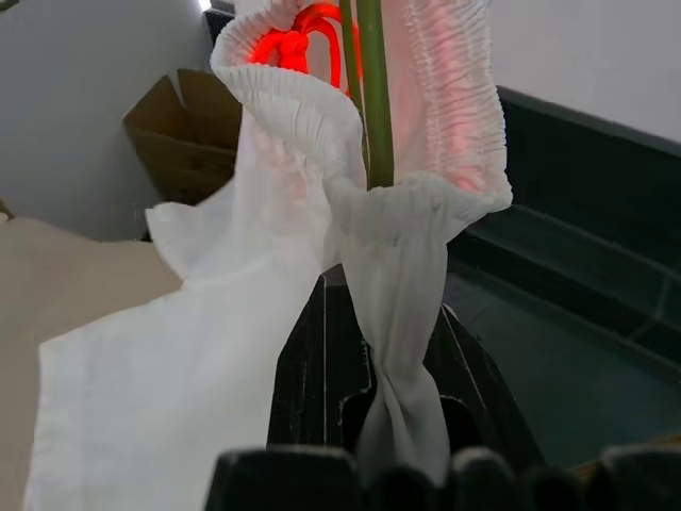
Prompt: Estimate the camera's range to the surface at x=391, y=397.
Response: Somewhere near 0.060 metres.

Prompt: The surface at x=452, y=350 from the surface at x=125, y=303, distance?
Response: roughly 0.378 metres

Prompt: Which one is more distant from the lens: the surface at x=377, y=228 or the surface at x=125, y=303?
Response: The surface at x=125, y=303 lies farther out.

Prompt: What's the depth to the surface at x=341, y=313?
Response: Looks like 0.068 metres.

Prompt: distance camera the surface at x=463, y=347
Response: Roughly 0.064 metres.

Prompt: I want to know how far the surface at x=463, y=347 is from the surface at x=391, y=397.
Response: I'd say 0.014 metres.

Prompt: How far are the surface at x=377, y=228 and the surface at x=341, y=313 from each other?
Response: Around 0.015 metres, point to point.

